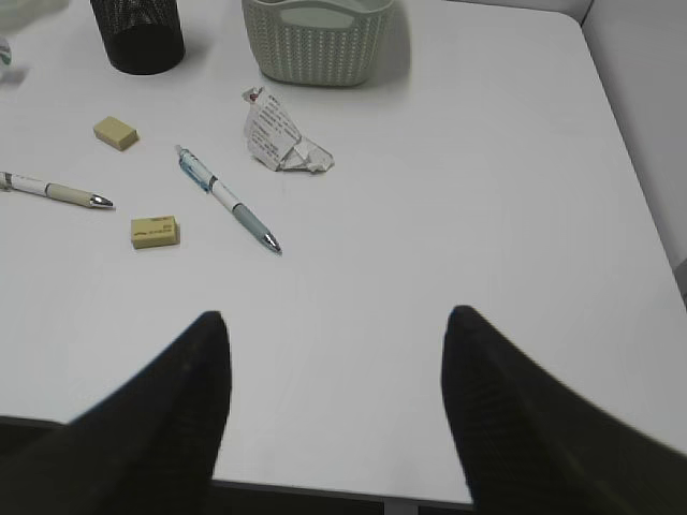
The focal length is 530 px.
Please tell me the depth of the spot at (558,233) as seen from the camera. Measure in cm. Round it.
44cm
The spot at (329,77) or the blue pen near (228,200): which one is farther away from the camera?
the spot at (329,77)
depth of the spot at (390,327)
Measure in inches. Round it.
15in
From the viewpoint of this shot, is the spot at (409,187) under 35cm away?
nope
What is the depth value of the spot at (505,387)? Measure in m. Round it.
0.09m
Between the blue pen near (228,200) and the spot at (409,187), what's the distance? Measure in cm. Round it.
16cm
